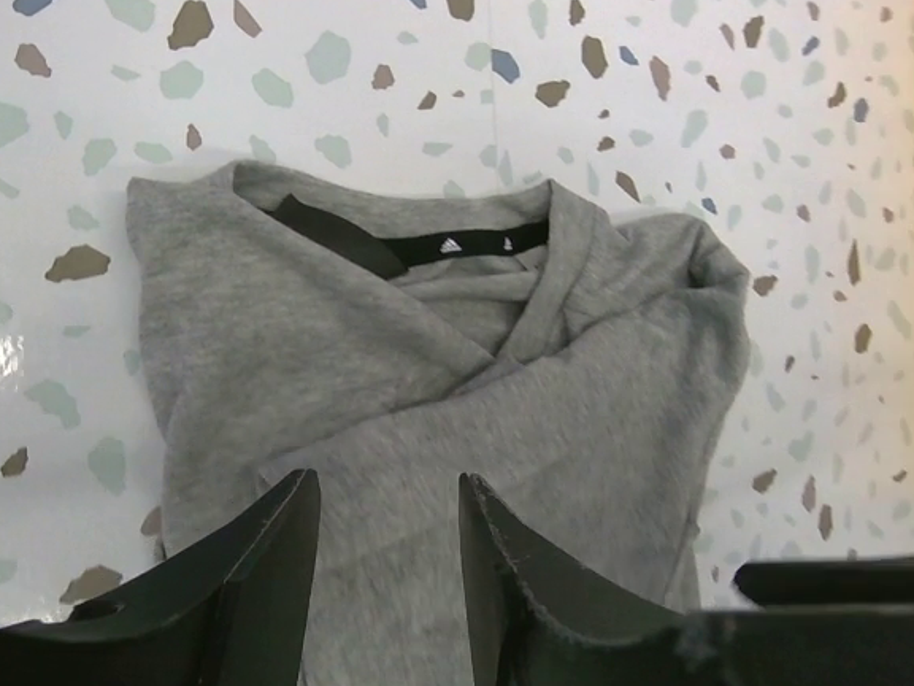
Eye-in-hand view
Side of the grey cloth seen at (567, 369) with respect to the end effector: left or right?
Easy: right.
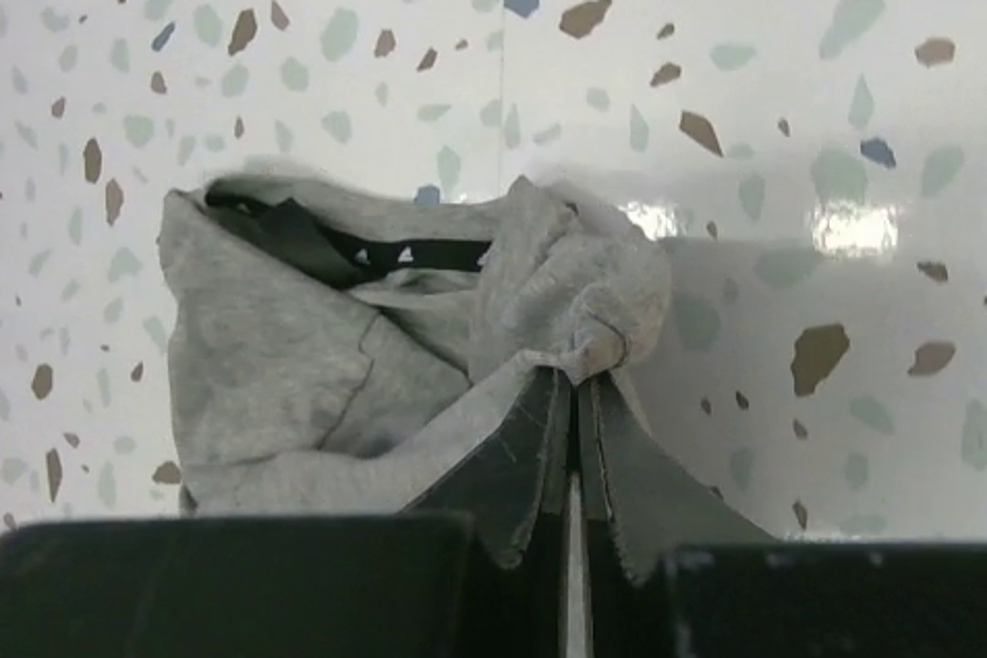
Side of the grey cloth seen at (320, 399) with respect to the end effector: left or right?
Easy: left.
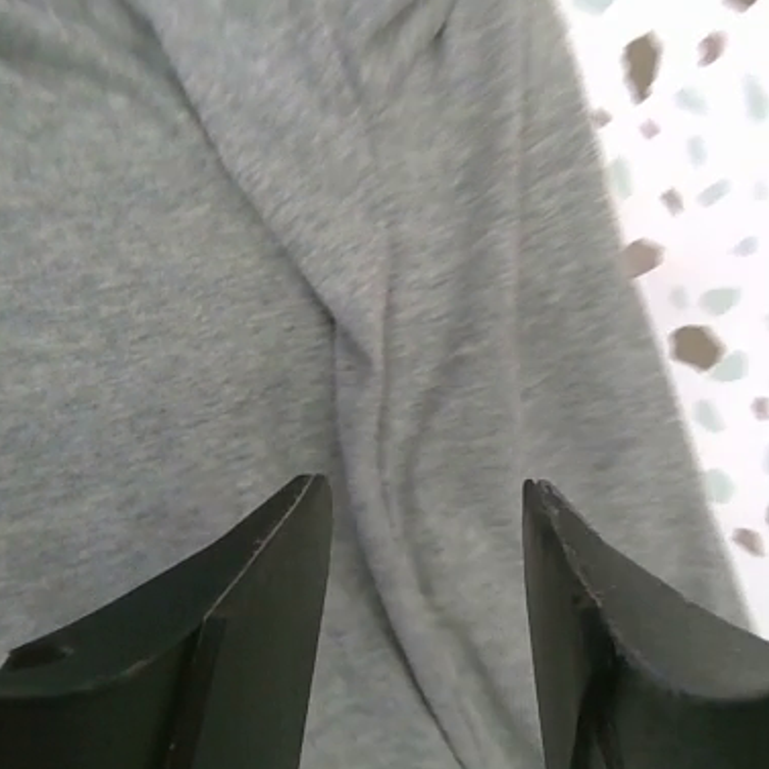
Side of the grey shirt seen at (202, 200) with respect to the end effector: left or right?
Easy: left.
